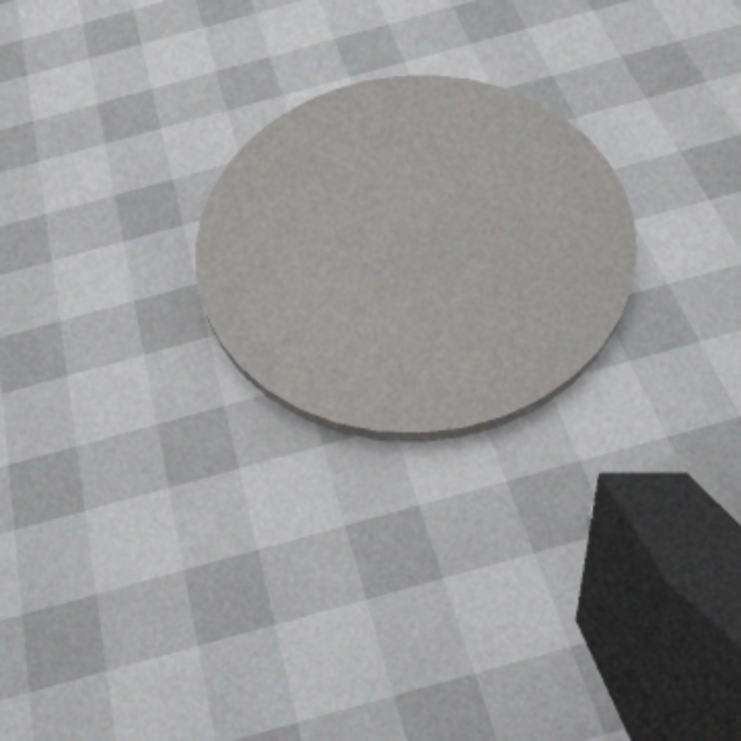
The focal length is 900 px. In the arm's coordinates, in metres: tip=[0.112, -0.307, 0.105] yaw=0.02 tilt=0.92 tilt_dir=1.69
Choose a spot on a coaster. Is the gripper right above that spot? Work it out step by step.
Coaster: pixel (416, 258)
Where the gripper would land if lowered straight down: (271, 659)
Offset right in the image ≈ 0.031 m
Offset up in the image ≈ 0.075 m
Image right, in the arm's axes = (cos(yaw), sin(yaw)) = (cos(0.02), sin(0.02)) = (1.000, 0.020)
Image up, in the arm's axes = (-sin(yaw), cos(yaw)) = (-0.020, 1.000)
Move = offset right · image right + offset up · image up = 0.031 · (1.000, 0.020) + 0.075 · (-0.020, 1.000) = (0.029, 0.076) m
Goal = tip + move = (0.112, -0.307) + (0.029, 0.076) = (0.141, -0.231) m
Distance to move = √(0.029² + 0.076²) = 0.081 m
Lined up (within 0.02 m)? 0.081 ≥ 0.02, so no
